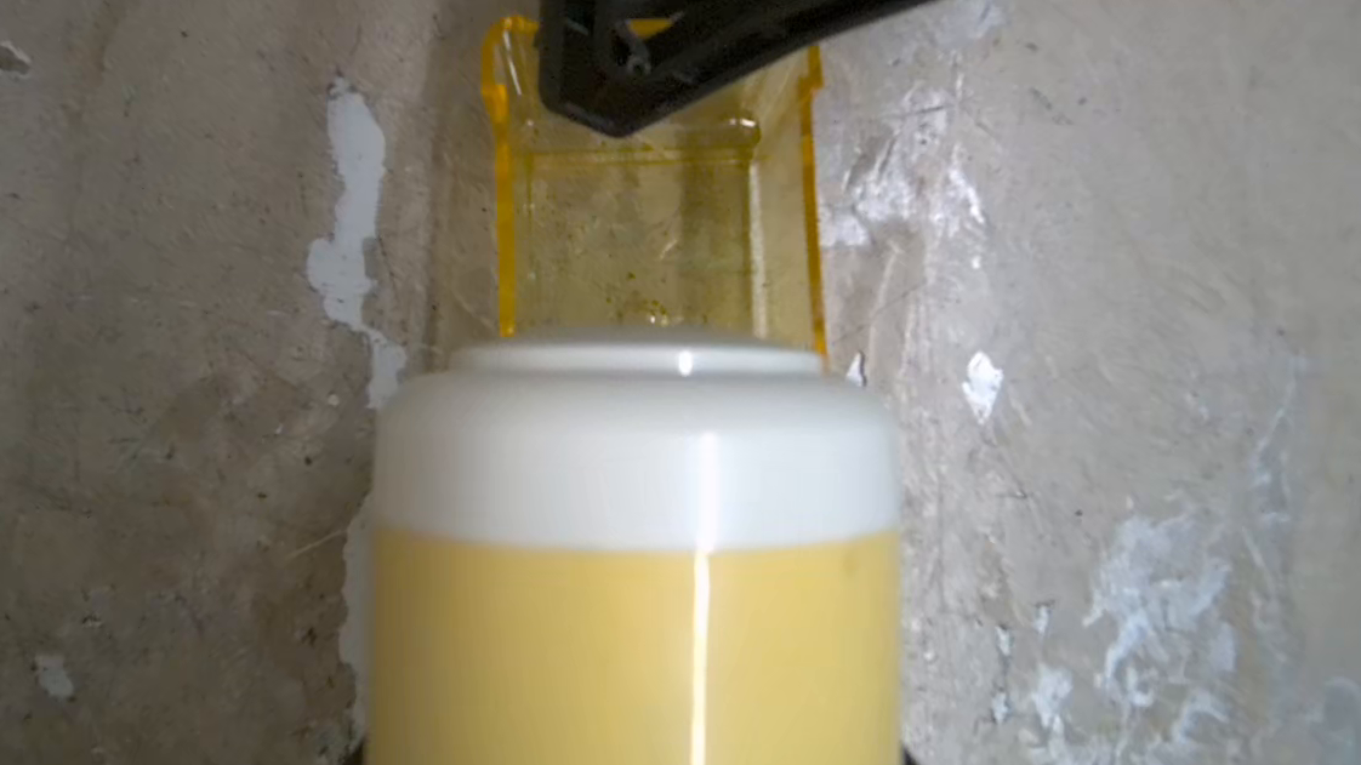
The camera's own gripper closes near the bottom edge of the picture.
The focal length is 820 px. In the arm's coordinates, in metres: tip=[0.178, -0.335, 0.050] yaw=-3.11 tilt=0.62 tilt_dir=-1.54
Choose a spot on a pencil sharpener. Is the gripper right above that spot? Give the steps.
Pencil sharpener: pixel (636, 650)
Going straight down, the gripper lands at: (638, 655)
Error right in the picture ≈ 0.001 m
Error up in the picture ≈ 0.022 m
Picture right, in the arm's axes = (cos(yaw), sin(yaw)) = (cos(-3.11), sin(-3.11)) = (-1.000, -0.032)
Picture up, in the arm's axes = (-sin(yaw), cos(yaw)) = (0.032, -1.000)
Move = error right * picture right + error up * picture up = 0.001 * (-1.000, -0.032) + 0.022 * (0.032, -1.000) = (0.000, -0.022) m
Target = tip + move = (0.178, -0.335) + (0.000, -0.022) = (0.178, -0.357) m
Distance to move = sqrt(0.000^2 + (-0.022)^2) = 0.022 m
Lined up (within 0.02 m)? 0.022 >= 0.02, so no
